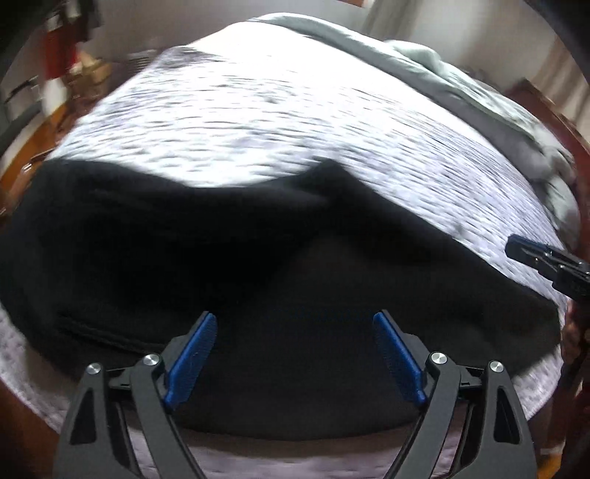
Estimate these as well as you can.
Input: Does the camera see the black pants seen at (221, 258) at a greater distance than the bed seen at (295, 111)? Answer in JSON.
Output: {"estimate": false}
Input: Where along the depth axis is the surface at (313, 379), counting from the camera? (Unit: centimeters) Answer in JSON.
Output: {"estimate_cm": 13.8}
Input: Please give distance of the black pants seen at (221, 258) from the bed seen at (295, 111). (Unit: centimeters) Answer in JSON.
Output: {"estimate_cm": 26.3}
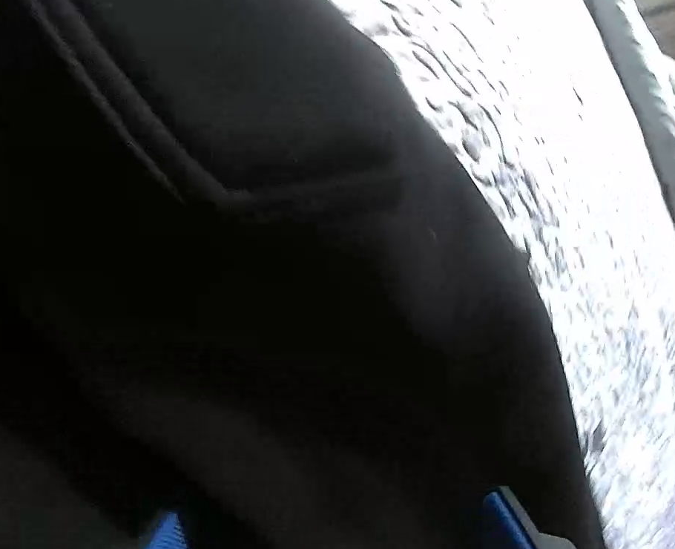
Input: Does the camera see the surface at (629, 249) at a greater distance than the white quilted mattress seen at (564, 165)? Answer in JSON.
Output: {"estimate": true}
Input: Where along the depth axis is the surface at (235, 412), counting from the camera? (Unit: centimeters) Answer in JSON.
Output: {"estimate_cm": 10.1}
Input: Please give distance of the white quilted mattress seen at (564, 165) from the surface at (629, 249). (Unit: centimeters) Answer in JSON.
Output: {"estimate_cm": 18.4}
